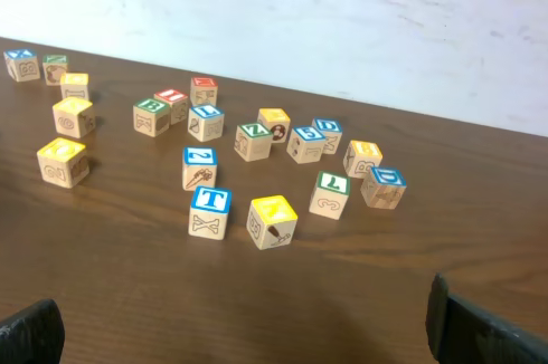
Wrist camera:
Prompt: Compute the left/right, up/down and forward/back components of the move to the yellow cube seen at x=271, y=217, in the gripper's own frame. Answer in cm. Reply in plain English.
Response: In the end effector's frame, the offset from the fingertips to the yellow cube seen at x=271, y=217 is 2.2 centimeters to the right, 6.0 centimeters down and 18.1 centimeters forward.

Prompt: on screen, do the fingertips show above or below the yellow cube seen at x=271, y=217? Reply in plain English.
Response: The fingertips appear below the yellow cube seen at x=271, y=217 in the picture.

